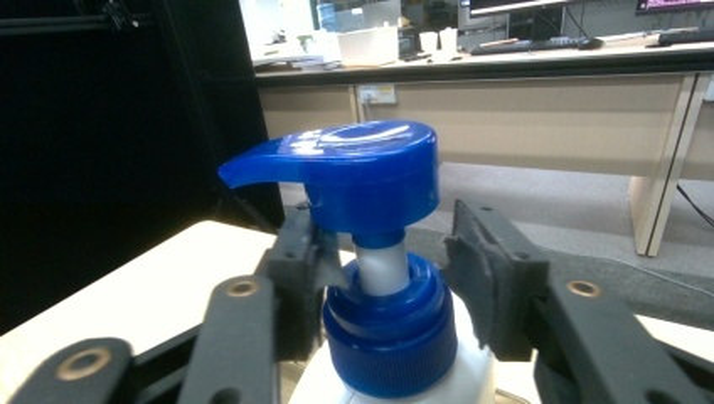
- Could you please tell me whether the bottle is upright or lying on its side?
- It is upright.
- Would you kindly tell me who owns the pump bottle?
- Sorry, I can't tell from the photo.
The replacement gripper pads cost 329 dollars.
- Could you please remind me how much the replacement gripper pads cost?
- The replacement gripper pads cost 329 dollars.
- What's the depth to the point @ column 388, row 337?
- Roughly 9 cm.
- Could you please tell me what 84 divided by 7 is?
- It is 12.
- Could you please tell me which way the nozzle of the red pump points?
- The pump is actually blue; its nozzle points left.
